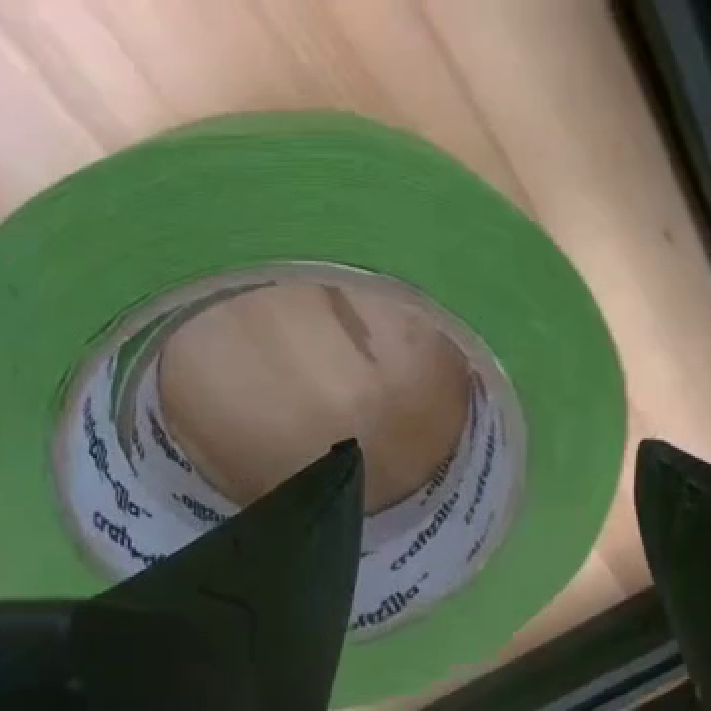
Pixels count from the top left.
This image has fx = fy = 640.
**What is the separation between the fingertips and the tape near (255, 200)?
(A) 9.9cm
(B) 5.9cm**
(B) 5.9cm

